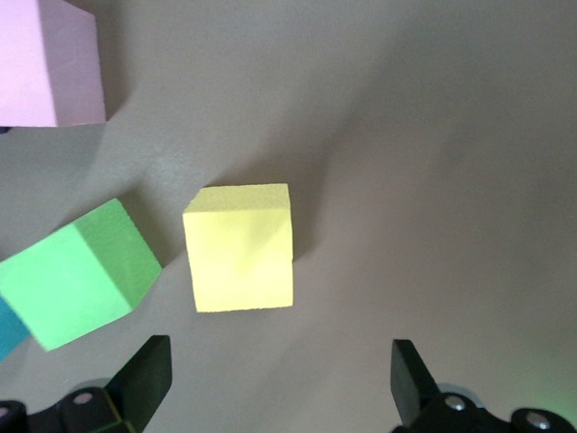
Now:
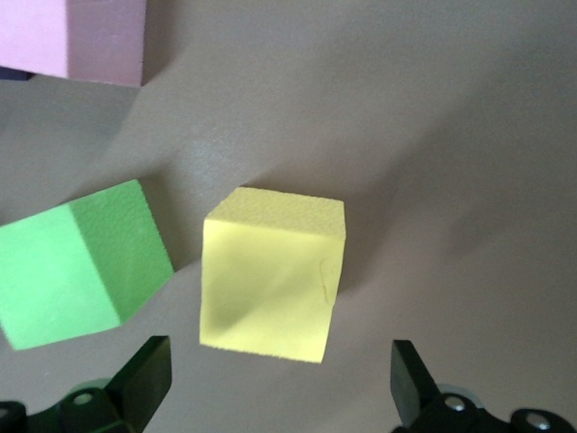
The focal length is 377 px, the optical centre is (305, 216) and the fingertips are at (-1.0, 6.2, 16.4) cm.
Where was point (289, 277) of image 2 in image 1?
[255, 246]
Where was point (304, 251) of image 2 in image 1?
[262, 223]
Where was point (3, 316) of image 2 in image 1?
[33, 325]
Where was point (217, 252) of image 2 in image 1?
[197, 237]
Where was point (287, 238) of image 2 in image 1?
[247, 216]
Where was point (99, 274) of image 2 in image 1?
[107, 274]
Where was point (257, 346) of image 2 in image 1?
[241, 304]
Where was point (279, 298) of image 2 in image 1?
[251, 265]
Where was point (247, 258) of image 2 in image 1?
[220, 238]
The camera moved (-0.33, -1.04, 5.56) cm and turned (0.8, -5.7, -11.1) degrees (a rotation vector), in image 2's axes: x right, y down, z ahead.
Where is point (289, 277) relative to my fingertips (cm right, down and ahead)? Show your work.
In image 1: (255, 246)
Lens distortion: small
With the camera's turn undone = (255, 246) rotated by (-0.8, 5.7, 11.1) degrees = (287, 244)
Shift in y = 244 - 277 = -33 px
Pixels from centre = 244 - 216 = 28 px
Depth = (focal length · move down - pixels from centre · move ahead) / shift = (377 · (-1.04) - 28 · 5.56) / (-33) = (-392.08 - 155.68) / (-33) = -547.76 / (-33) = 16.6 cm
Right of the camera = (x - centre x) · depth / focal length = (289 - 305) · 16.6 / 377 = -0.7 cm
Down from the camera = (y - centre y) · depth / focal length = (277 - 216) · 16.6 / 377 = 2.7 cm
Offset = (right, down, depth) - fingertips = (-0.7, 2.7, 16.6) - (-1.0, 6.2, 16.4) = (0.3, -3.5, 0.2) cm
Between the fingers? no
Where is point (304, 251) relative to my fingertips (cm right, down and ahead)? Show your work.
In image 1: (262, 223)
Lens distortion: small
With the camera's turn undone = (262, 223) rotated by (-0.8, 5.7, 11.1) degrees = (298, 223)
Shift in y = 223 - 251 = -28 px
Pixels from centre = 223 - 216 = 7 px
Depth = (focal length · move down - pixels from centre · move ahead) / shift = (377 · (-1.04) - 7 · 5.56) / (-28) = (-392.08 - 38.92) / (-28) = -431 / (-28) = 15.4 cm
Right of the camera = (x - centre x) · depth / focal length = (304 - 305) · 15.4 / 377 = 0.0 cm
Down from the camera = (y - centre y) · depth / focal length = (251 - 216) · 15.4 / 377 = 1.4 cm
Offset = (right, down, depth) - fingertips = (0.0, 1.4, 15.4) - (-1.0, 6.2, 16.4) = (1.0, -4.8, -1.0) cm
Between the fingers? no
